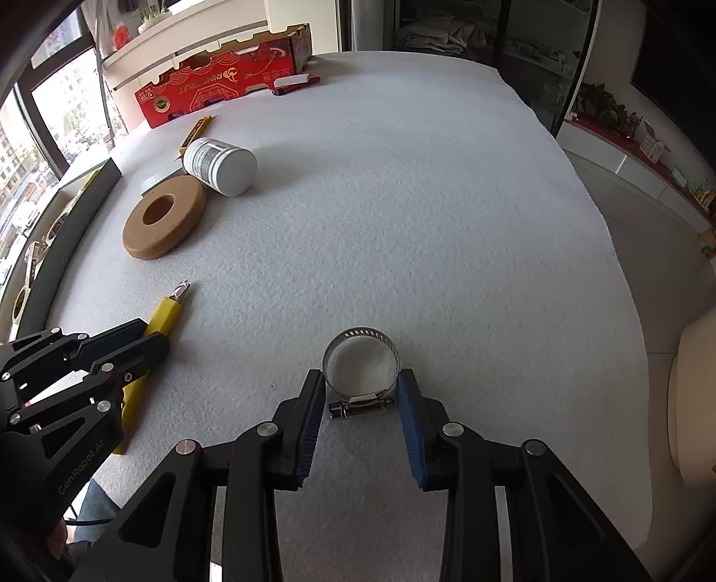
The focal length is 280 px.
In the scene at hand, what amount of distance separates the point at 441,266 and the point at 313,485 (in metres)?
0.136

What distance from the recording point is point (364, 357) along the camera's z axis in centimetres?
13.5

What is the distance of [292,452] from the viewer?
0.071m

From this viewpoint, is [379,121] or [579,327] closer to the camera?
[579,327]

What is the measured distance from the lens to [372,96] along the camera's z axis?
0.897ft

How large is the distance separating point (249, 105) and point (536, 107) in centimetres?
148.4

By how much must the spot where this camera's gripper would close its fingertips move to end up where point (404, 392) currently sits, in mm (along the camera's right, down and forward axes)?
(16, -3, -27)

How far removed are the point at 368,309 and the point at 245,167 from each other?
0.146 metres

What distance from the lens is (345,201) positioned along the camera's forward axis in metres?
0.182

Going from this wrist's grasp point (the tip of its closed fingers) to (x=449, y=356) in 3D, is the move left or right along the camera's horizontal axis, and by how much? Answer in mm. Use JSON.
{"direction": "right", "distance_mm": 43}

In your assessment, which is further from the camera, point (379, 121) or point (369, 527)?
point (379, 121)

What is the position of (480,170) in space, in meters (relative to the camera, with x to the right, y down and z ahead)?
(0.102, -0.116, 0.200)

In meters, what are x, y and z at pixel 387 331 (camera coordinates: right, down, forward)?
(0.014, 0.013, 0.140)

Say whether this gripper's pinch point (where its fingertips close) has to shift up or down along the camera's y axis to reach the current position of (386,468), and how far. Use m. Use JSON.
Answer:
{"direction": "down", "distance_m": 0.037}

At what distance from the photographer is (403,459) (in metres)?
0.111

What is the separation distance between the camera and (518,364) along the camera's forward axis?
129 mm

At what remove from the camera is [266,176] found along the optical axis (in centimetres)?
20.1

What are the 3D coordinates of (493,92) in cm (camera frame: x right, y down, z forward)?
(21.3, -34.5, 30.7)

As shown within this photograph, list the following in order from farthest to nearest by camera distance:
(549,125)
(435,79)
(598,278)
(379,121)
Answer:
(549,125), (435,79), (379,121), (598,278)

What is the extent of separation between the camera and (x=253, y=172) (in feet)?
0.616

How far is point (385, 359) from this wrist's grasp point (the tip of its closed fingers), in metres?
0.016

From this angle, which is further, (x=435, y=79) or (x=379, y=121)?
(x=435, y=79)

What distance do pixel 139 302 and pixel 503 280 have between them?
0.247 m

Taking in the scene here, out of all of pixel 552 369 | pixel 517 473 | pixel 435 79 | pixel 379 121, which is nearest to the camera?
pixel 517 473

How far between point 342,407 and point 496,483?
0.074 metres

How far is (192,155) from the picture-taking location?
17.2 cm

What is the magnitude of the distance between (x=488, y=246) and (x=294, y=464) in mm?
163
